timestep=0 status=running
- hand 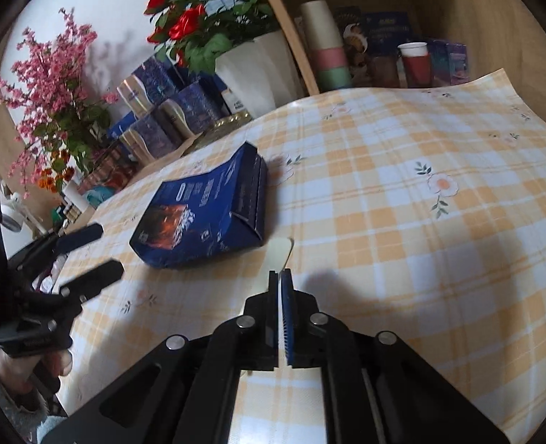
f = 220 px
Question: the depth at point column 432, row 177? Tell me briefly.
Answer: Roughly 160 mm from the viewpoint.

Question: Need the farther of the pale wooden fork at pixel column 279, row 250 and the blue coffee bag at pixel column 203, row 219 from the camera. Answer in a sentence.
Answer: The blue coffee bag is further.

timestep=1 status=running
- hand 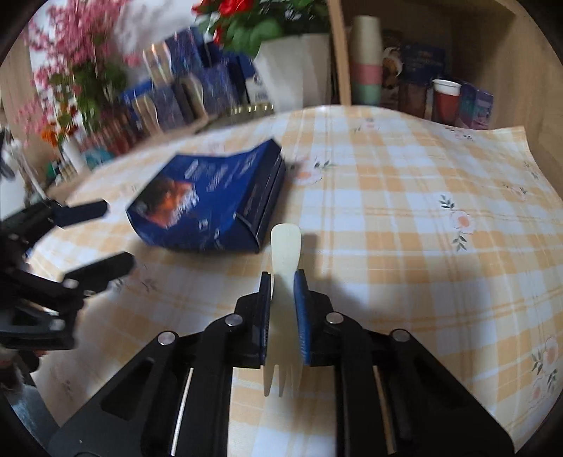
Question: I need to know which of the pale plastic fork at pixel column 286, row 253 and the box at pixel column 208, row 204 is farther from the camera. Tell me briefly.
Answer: Probably the box.

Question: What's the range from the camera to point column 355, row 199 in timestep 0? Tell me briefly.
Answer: Maybe 181 mm.

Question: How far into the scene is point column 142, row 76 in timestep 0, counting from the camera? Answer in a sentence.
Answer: It's about 494 mm away.

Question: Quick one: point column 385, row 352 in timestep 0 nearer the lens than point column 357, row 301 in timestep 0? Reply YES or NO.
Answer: YES.

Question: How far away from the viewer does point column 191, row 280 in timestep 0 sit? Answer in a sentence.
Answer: That's 192 mm.

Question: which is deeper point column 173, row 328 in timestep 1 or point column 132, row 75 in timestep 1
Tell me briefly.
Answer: Probably point column 132, row 75 in timestep 1.

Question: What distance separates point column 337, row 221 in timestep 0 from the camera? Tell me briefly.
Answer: 173 mm or so.

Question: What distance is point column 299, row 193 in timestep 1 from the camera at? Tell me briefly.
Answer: Maybe 217 mm.

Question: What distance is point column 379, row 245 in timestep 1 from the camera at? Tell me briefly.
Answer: Approximately 159 mm.

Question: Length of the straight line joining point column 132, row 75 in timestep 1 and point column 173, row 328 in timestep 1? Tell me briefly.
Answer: Roughly 1105 mm.

